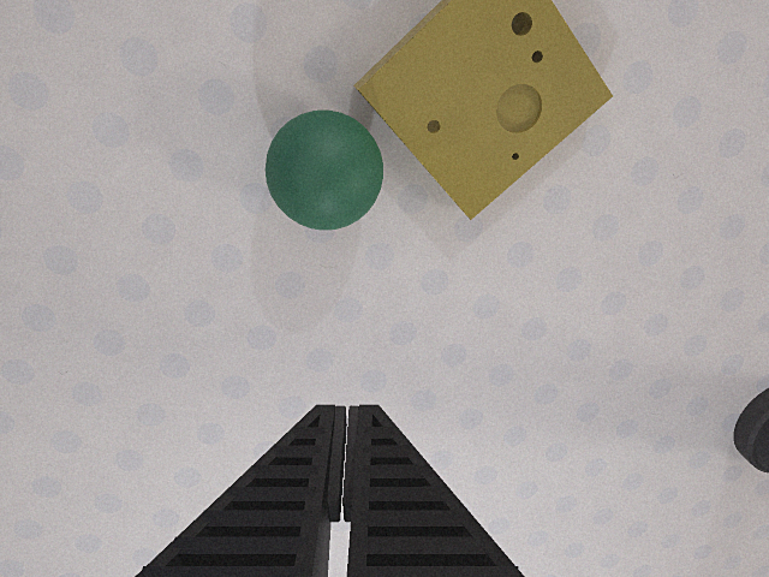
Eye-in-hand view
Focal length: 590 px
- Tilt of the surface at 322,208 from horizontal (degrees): 23
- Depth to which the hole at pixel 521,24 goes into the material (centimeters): 1.2
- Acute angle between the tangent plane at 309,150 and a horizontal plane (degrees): 37
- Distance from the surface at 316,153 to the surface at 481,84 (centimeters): 10.8
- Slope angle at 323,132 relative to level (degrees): 51
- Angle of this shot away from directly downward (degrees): 27
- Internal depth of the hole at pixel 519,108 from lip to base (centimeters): 0.4
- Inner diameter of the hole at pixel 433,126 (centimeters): 0.8
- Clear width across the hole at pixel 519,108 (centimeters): 2.8
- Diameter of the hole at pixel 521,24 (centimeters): 1.2
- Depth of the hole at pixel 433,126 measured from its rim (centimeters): 0.5
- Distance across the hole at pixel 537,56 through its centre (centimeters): 0.7
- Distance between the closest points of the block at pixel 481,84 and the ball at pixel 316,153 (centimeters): 1.2
